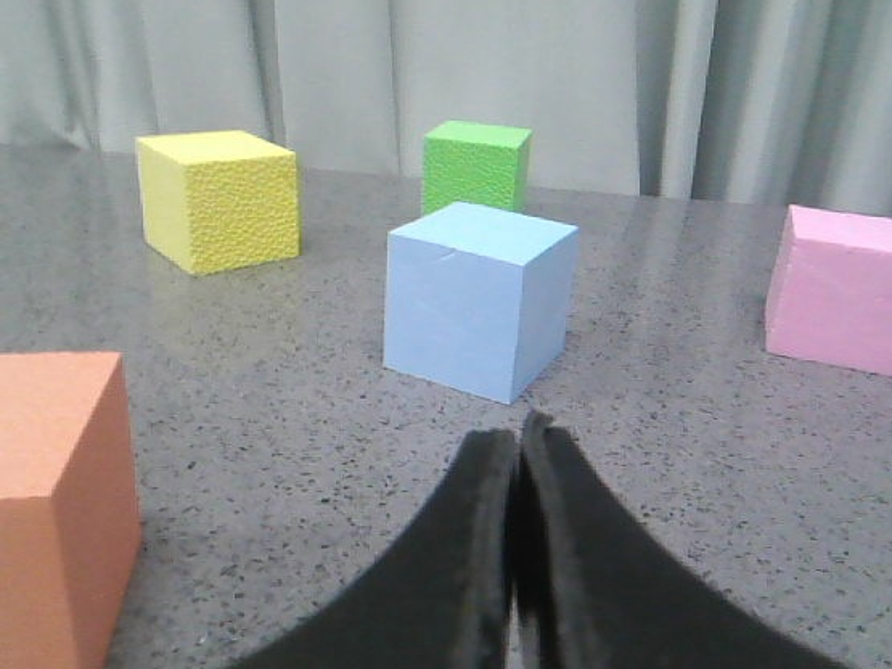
What's the blue block's width, in millimetres? Tell me briefly.
Answer: Around 80 millimeters across.
what depth is the pink cube seen at (855, 277) at
(in millimetres) Tell me briefly.
Answer: Close to 357 millimeters.
Report the point-to-point distance between the blue block seen at (479, 275) and the orange cube seen at (69, 508). (in millimetres) Tell me briefly.
Answer: Around 166 millimeters, point to point.
